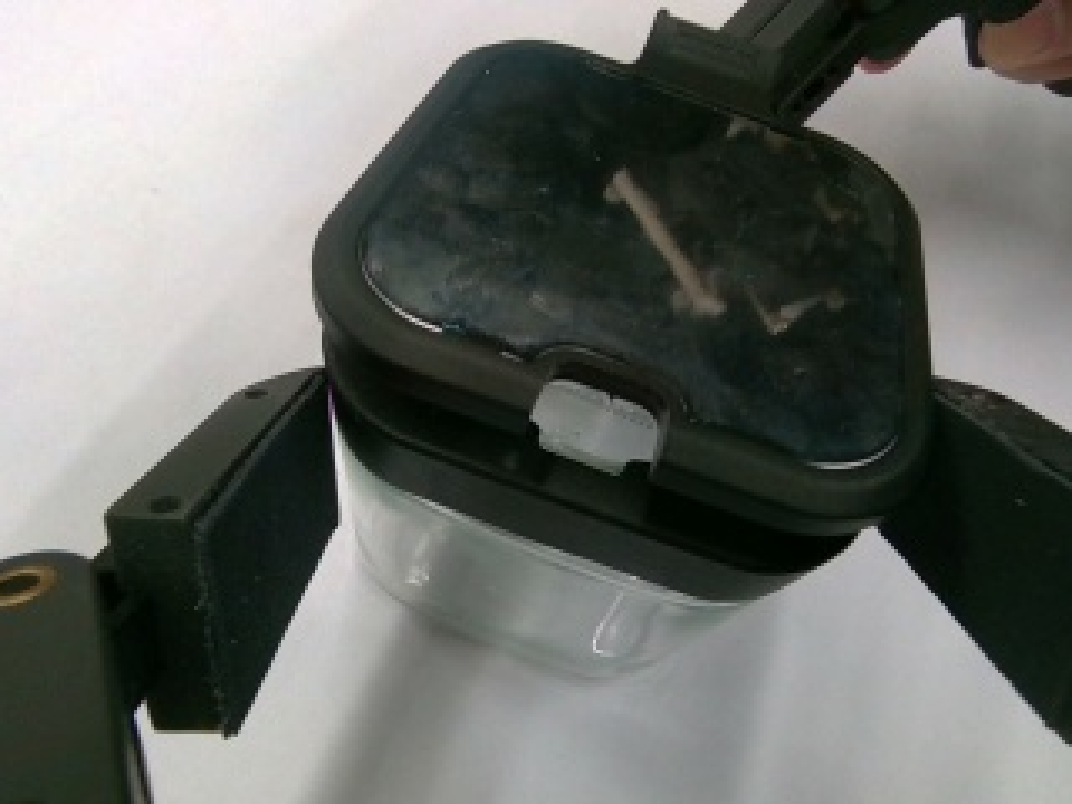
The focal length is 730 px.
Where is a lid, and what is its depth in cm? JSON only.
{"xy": [618, 259], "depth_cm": 8.4}
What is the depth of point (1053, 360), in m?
0.221
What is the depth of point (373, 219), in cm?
8.3
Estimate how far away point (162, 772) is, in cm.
13.3
